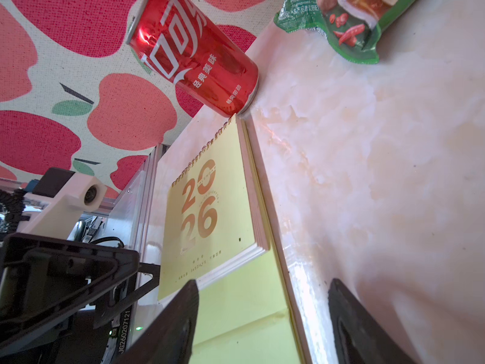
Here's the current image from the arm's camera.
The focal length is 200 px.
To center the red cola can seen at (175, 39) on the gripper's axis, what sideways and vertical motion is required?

left by 7cm, up by 11cm

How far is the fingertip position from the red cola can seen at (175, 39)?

roughly 18cm

